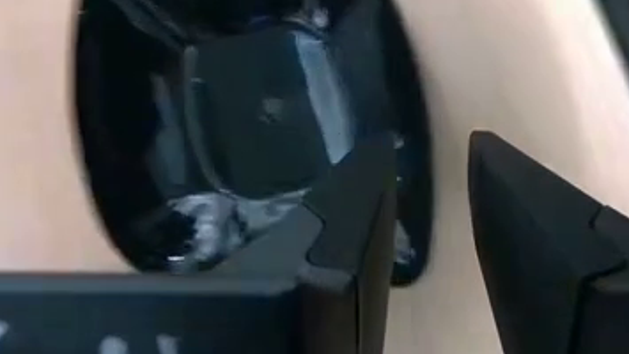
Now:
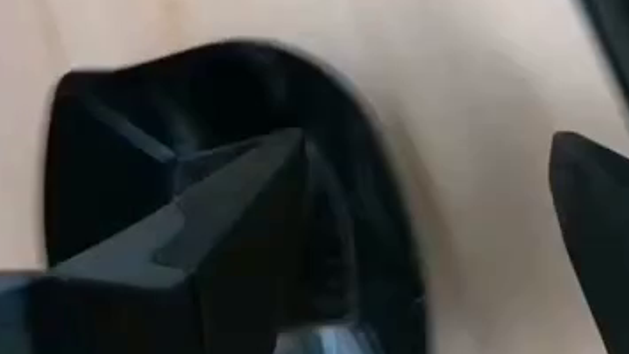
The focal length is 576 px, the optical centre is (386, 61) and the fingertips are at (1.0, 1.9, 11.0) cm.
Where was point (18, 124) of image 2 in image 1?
[37, 15]
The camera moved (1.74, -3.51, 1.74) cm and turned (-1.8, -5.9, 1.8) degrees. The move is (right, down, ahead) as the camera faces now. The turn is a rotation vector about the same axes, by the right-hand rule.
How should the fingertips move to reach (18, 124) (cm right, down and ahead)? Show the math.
Match in image 1: (37, 15)
Lens distortion: small
Corrected for the turn = (37, 15) rotated by (1.8, 5.9, -1.8) degrees = (111, 9)
Parallax in y = 9 - 124 = -115 px
Pixels from centre = 9 - 61 = -52 px
Depth = (focal length * move down - pixels from centre * move ahead) / parallax = (576 * (-3.51) - (-52) * 1.74) / (-115) = (-2021.76 - (-90.48)) / (-115) = -1931.28 / (-115) = 16.8 cm
Right of the camera ~ -10.9 cm
Down from the camera ~ 1.9 cm
From the fingertips = (right, down, depth) - fingertips = (-10.9, 1.9, 16.8) - (1.0, 1.9, 11.0) = (-11.9, 0.0, 5.8) cm
Between the fingers? no
